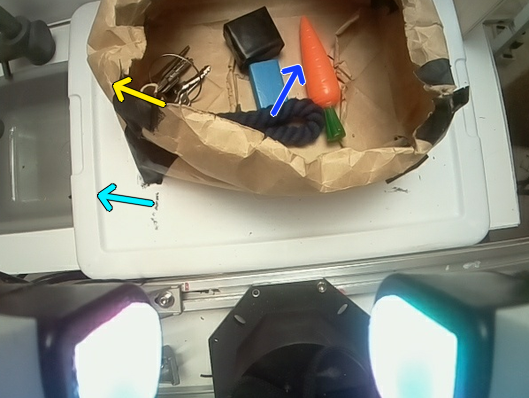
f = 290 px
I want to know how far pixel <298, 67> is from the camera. 290 mm
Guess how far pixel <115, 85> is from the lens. 182 mm
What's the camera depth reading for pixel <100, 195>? 278 mm
